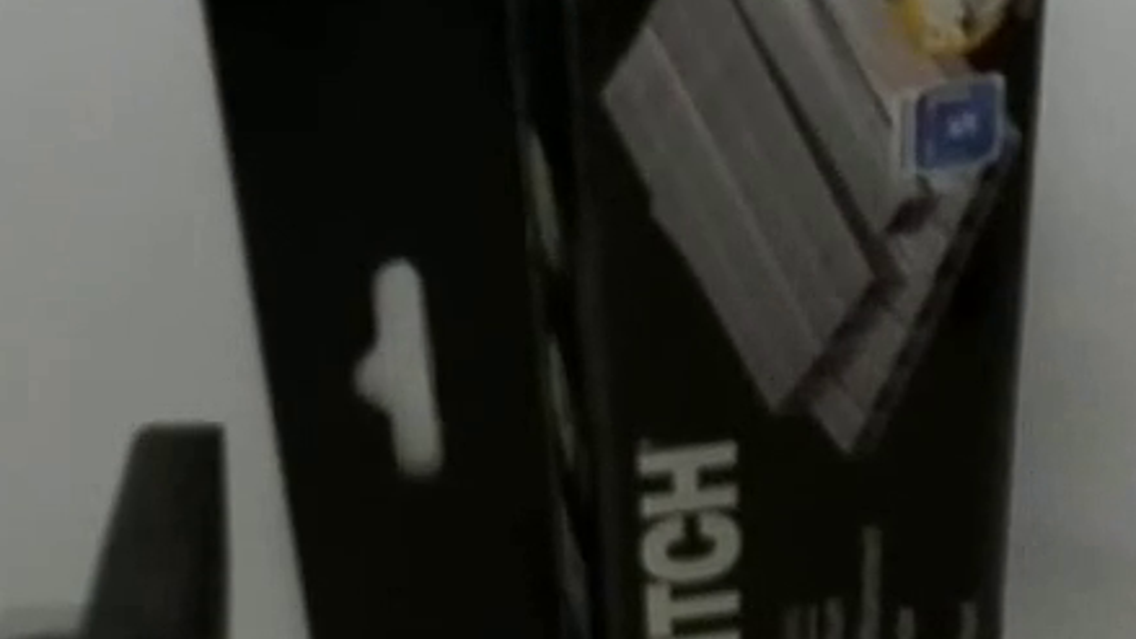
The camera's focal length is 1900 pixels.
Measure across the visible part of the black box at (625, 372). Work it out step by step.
Actual size ≈ 7.8 cm
Opposite edges: (281, 430), (1021, 306)
Size in pixels = √((1021 - 281)² + (430 - 306)²) = 750 px
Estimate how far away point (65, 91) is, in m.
0.186
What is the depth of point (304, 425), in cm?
20.7
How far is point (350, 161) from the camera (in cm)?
19.3
